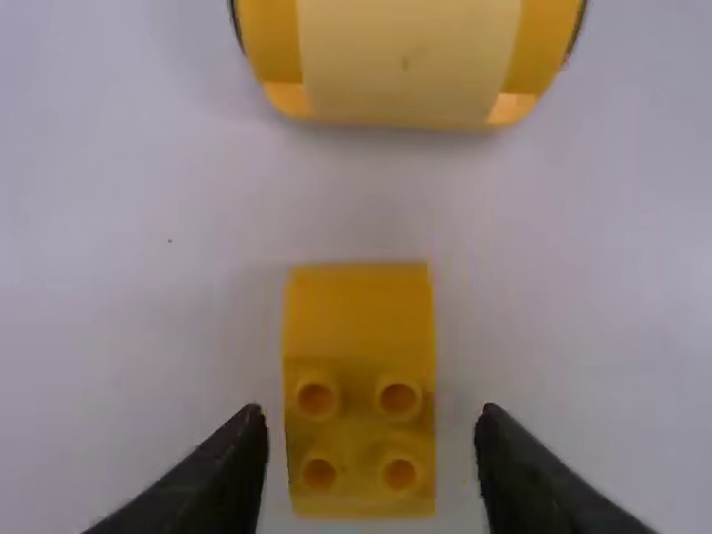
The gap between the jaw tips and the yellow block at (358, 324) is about 2.6cm.
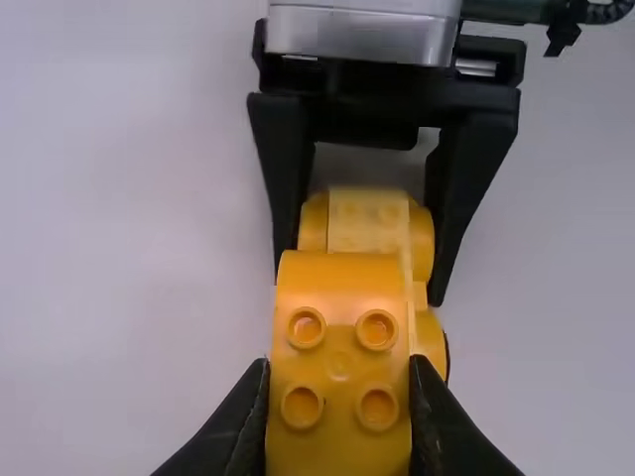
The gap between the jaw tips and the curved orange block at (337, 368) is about 0.9cm.
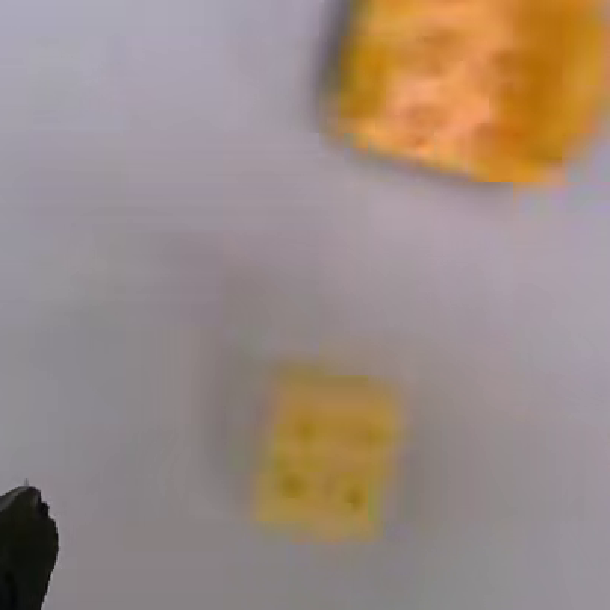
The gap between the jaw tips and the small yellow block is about 5.9cm.
